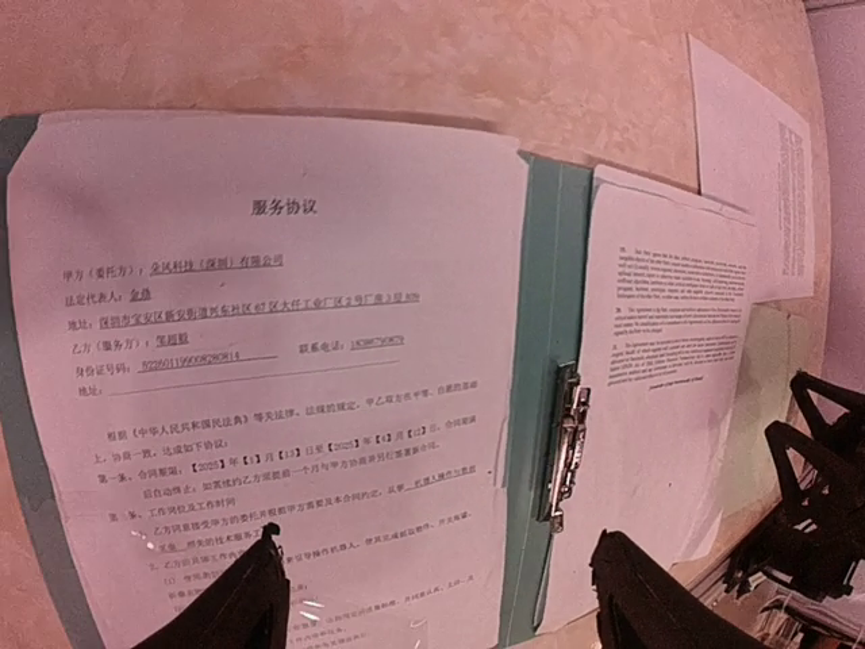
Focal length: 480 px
Prompt: Rotating the image by a half turn, which half holds the metal clip, left or right?
Response: left

Prompt: If a banner gradually covered the image from the top down, which of the teal folder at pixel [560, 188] or the metal clip would be hidden first?
Response: the teal folder

Prompt: Sweeping left in the camera image, does the gripper travel away from or toward the metal clip?
Response: away from

